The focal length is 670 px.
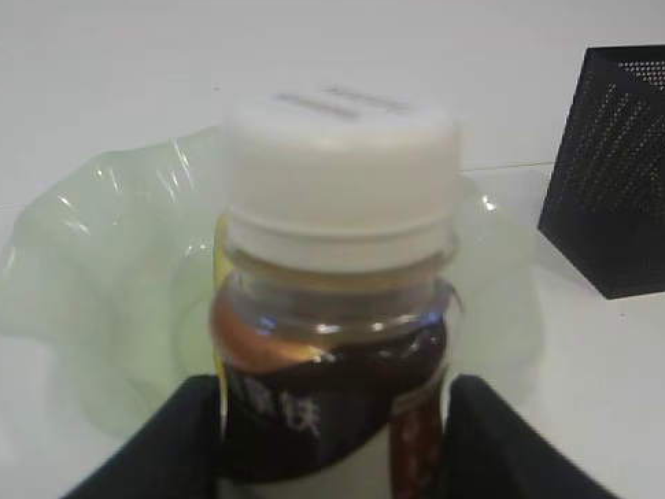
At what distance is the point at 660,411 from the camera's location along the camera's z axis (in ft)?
0.963

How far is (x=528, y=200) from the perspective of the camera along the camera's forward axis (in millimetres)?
439

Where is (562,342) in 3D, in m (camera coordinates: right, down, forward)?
(0.110, 0.044, 0.326)

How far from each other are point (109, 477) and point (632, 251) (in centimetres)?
31.8

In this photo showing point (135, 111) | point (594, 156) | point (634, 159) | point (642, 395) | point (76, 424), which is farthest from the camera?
point (135, 111)

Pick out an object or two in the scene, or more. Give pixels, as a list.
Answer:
- white cap (342, 184)
- pale green ruffled glass plate (89, 270)

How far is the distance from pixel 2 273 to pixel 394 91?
15.61 inches

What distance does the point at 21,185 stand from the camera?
409 mm

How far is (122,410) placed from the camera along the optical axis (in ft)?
0.890

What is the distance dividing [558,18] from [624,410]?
2.065 feet

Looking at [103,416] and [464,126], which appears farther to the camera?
[464,126]

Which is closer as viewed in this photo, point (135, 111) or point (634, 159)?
point (634, 159)

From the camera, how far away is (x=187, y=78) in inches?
22.43

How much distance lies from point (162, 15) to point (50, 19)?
0.366 ft

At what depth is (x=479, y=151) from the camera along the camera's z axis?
1.625ft

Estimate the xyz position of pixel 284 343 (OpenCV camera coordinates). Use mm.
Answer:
(-7, 14, 97)

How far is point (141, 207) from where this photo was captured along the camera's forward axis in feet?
1.106

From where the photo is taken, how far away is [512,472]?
0.086 m
